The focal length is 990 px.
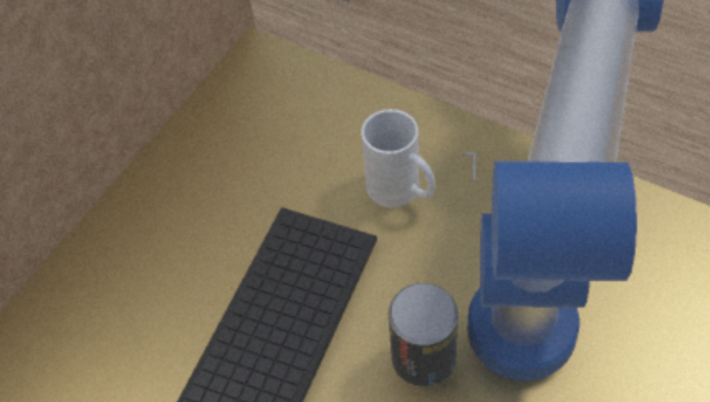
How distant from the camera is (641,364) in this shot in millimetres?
1111

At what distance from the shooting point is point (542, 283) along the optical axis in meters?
0.910

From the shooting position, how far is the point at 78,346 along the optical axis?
1172 millimetres

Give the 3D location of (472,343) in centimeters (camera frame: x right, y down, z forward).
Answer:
(13.3, 16.1, 112.1)

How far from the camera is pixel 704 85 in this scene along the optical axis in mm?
2299

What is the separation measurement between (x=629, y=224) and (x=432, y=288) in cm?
35.0

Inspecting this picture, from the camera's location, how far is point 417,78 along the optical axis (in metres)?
2.366

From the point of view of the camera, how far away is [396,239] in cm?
122.9

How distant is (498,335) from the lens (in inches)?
43.52

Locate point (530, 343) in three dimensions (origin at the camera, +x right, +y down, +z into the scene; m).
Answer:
(0.194, 0.157, 1.091)

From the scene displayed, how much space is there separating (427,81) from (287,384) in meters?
1.366

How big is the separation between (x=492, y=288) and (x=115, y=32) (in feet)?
1.809

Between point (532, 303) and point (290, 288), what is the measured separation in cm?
31.3

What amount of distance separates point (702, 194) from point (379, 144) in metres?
1.132

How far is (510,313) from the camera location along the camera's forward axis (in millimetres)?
1050

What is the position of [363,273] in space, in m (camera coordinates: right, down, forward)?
(0.010, 0.088, 1.204)

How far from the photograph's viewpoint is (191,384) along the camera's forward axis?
1.119m
